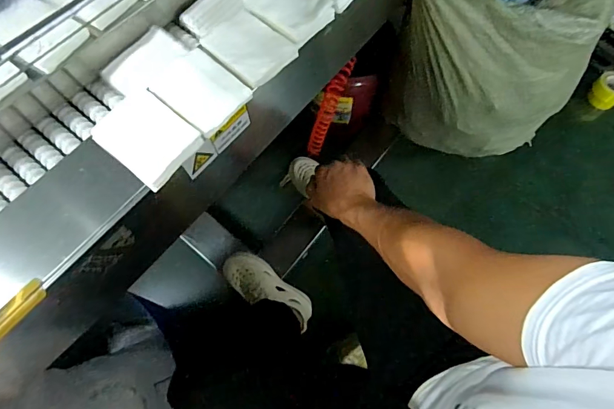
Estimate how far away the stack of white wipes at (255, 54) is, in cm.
47.4
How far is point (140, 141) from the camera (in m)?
0.412
